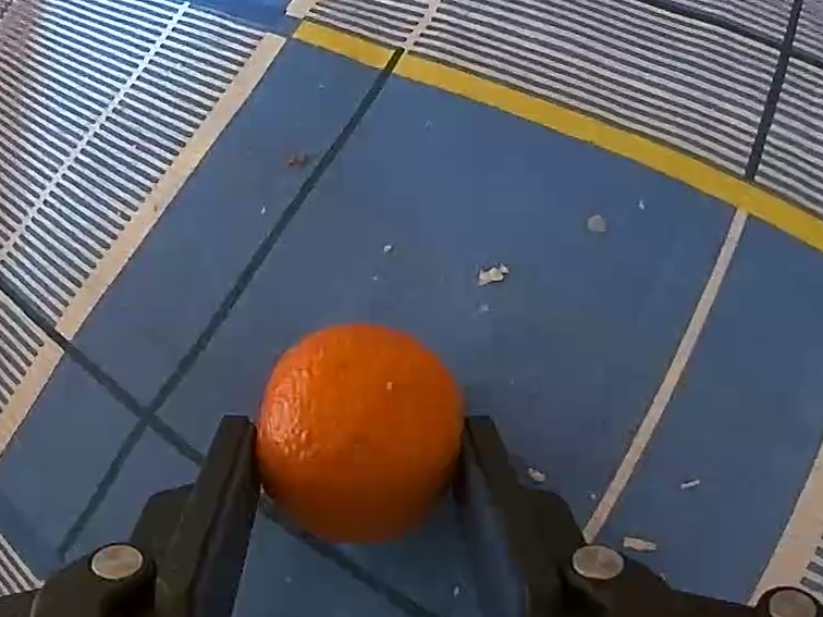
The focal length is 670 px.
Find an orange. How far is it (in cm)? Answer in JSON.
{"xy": [359, 411], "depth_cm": 10.4}
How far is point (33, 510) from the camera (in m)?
0.146
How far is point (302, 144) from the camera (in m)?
0.169
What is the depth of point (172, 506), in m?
0.090
